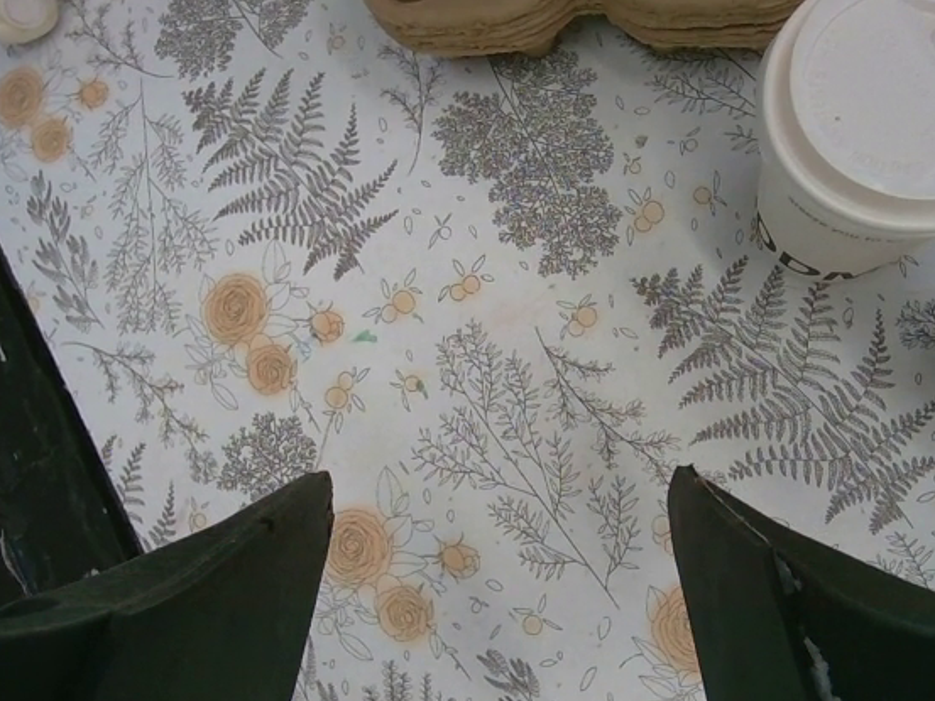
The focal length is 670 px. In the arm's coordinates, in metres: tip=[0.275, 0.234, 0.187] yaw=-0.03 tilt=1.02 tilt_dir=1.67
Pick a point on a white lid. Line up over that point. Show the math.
White lid: pixel (917, 83)
Where the gripper would land: (579, 491)
Gap right in the picture ≈ 0.113 m
Gap up in the picture ≈ 0.117 m
Picture right, in the arm's axes = (cos(yaw), sin(yaw)) = (cos(-0.03), sin(-0.03)) = (1.000, -0.030)
Picture up, in the arm's axes = (-sin(yaw), cos(yaw)) = (0.030, 1.000)
Move = gap right × picture right + gap up × picture up = 0.113 × (1.000, -0.030) + 0.117 × (0.030, 1.000) = (0.117, 0.114) m
Target = tip + move = (0.275, 0.234) + (0.117, 0.114) = (0.392, 0.348) m
Length of the move = √(0.117² + 0.114²) = 0.163 m
Lined up to begin with (within 0.02 m)? 0.163 ≥ 0.02, so no
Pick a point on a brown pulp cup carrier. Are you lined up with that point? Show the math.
Brown pulp cup carrier: pixel (435, 22)
Where the gripper would land: (579, 491)
Gap right in the picture ≈ -0.052 m
Gap up in the picture ≈ 0.201 m
Picture right, in the arm's axes = (cos(yaw), sin(yaw)) = (cos(-0.03), sin(-0.03)) = (1.000, -0.030)
Picture up, in the arm's axes = (-sin(yaw), cos(yaw)) = (0.030, 1.000)
Move = gap right × picture right + gap up × picture up = -0.052 × (1.000, -0.030) + 0.201 × (0.030, 1.000) = (-0.046, 0.203) m
Target = tip + move = (0.275, 0.234) + (-0.046, 0.203) = (0.229, 0.437) m
Length of the move = √((-0.046)² + 0.203²) = 0.208 m
Lined up (within 0.02 m)? 0.208 ≥ 0.02, so no
